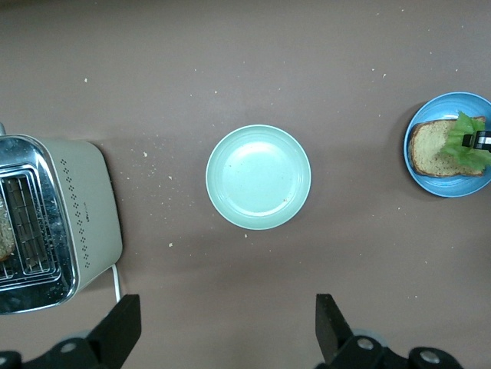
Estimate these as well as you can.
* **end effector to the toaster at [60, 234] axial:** 243 mm
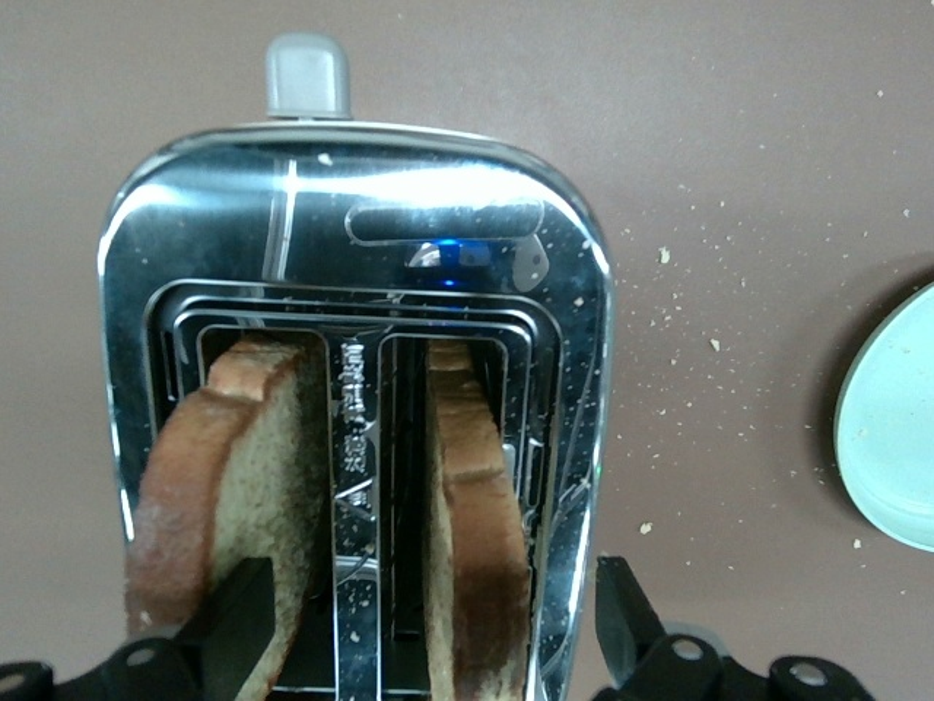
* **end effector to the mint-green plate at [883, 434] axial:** 201 mm
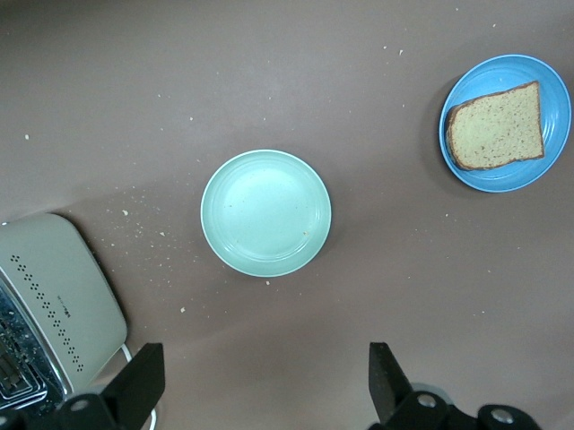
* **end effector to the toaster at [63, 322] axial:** 264 mm
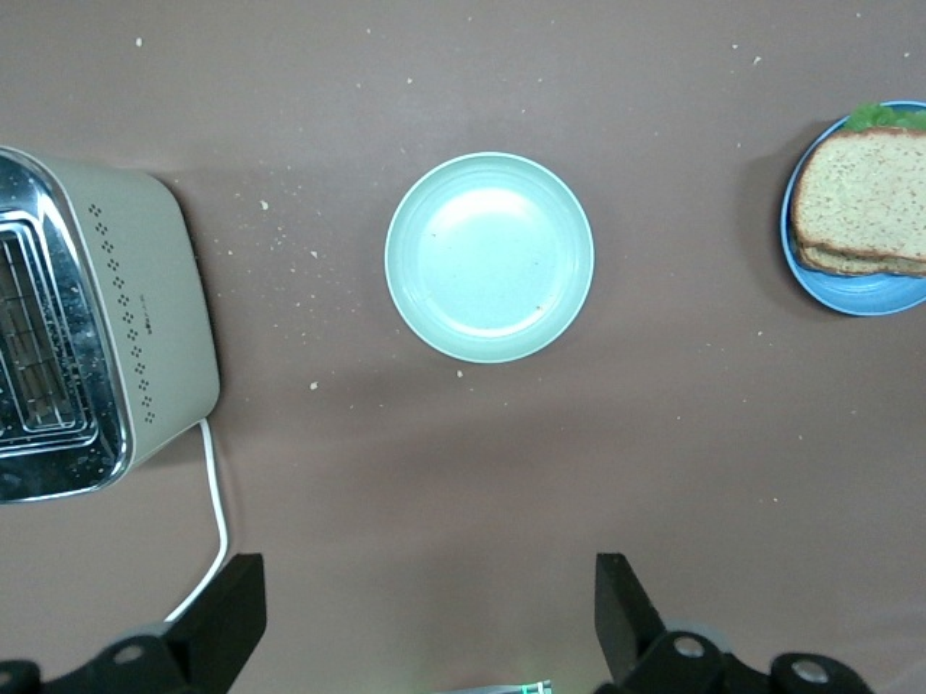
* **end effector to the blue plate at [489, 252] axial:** 399 mm
